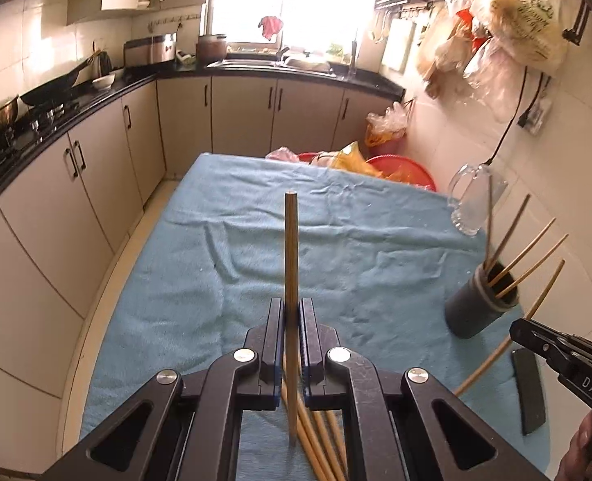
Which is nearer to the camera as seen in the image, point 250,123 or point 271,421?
point 271,421

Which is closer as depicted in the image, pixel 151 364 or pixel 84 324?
pixel 151 364

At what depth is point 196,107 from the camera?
124.8 cm

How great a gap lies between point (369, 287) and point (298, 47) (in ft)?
6.036

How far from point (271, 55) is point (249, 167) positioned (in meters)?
1.451

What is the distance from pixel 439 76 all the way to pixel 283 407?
1.157 metres

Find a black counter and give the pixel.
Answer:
(88, 94)

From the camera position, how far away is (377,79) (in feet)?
4.715

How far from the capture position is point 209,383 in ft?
0.208

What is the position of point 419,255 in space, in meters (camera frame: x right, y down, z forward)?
(0.218, 0.026, 0.407)

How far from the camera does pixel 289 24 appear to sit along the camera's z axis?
131.1 centimetres

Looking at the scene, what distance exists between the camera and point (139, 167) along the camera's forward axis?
3.929ft

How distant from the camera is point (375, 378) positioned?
66 mm

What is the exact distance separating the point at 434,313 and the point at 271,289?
24.5 cm

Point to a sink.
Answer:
(279, 65)

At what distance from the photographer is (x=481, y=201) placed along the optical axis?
0.433m

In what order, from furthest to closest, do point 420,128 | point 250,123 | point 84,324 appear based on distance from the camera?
point 250,123 → point 420,128 → point 84,324

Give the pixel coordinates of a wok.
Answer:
(54, 86)

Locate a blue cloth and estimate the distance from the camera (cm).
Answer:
[252, 221], 39.9 cm

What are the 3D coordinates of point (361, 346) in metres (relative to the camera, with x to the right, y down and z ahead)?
(0.081, 0.129, 0.281)

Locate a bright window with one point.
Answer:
[286,4]

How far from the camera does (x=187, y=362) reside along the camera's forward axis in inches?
9.16
